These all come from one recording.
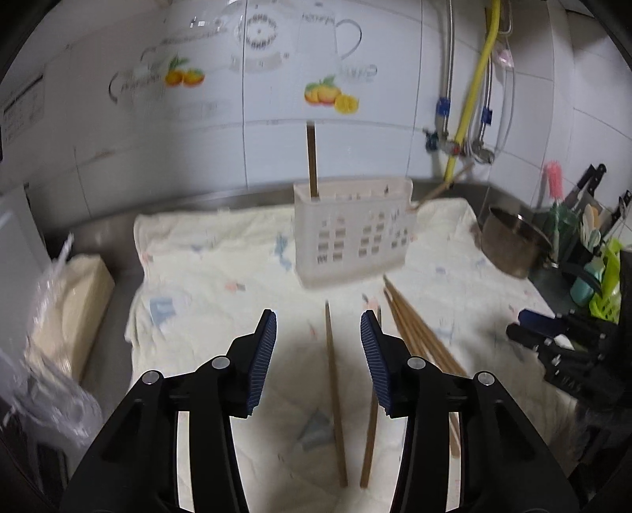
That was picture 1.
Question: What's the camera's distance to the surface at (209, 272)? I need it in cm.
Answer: 36.5

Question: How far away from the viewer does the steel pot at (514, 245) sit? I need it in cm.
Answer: 36.2

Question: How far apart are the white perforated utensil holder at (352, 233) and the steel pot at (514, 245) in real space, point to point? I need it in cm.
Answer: 33.9

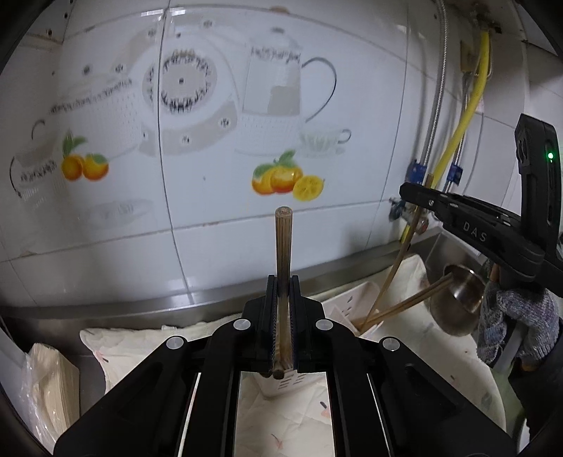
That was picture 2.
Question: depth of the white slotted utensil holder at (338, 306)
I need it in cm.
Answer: 28.7

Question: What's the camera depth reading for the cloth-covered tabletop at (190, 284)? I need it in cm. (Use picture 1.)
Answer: 34.0

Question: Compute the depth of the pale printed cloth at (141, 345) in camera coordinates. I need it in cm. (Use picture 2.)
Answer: 23.3

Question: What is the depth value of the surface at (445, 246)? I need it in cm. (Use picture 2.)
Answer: 49.5

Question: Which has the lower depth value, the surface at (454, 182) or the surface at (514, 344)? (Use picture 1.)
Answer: surface at (514, 344)

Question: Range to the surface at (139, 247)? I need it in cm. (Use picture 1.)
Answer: 33.8

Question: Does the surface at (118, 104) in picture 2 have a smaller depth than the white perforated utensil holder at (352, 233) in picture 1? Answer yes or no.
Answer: Yes.

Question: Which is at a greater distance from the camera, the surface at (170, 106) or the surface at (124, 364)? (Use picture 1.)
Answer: surface at (170, 106)

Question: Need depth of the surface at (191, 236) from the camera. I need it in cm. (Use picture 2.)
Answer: 24.8

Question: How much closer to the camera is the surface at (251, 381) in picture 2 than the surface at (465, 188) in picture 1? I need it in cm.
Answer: 25.3

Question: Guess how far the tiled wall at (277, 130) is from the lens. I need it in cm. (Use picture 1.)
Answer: 36.0

